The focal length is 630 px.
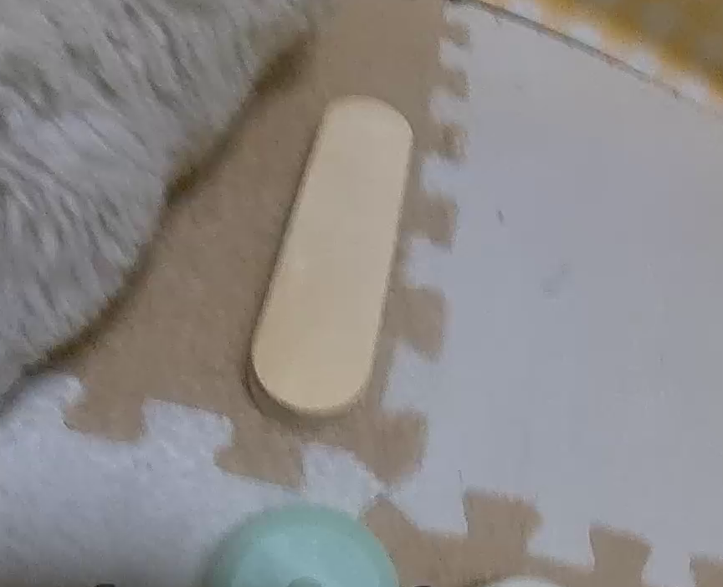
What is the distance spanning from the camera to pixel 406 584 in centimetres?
15.8

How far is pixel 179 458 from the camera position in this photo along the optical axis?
0.162 m

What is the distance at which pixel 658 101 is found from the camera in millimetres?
333

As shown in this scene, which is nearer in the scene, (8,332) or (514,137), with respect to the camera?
(8,332)

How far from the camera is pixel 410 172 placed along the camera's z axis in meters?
0.242

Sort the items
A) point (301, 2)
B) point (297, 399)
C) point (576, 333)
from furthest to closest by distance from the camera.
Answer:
point (576, 333)
point (301, 2)
point (297, 399)

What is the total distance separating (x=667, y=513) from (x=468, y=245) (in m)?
0.119

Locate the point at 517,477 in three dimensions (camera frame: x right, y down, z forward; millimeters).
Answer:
(49, 55, 184)

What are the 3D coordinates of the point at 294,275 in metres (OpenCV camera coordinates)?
(-0.020, -0.005, 0.186)

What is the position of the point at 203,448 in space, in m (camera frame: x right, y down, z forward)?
(-0.044, 0.043, 0.165)

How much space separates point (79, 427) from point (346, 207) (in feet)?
0.355

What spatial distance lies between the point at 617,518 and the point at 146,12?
0.200 m

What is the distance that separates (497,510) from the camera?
0.176m

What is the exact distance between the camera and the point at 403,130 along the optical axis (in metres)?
0.233

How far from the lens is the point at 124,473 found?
156 millimetres

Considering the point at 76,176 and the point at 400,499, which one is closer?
the point at 76,176

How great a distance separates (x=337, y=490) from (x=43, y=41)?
0.450 ft

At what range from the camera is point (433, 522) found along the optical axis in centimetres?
17.0

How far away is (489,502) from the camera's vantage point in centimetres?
17.7

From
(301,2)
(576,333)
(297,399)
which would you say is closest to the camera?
(297,399)

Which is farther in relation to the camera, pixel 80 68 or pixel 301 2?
pixel 301 2

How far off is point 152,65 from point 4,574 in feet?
0.454

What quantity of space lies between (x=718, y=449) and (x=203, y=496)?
19.2 cm
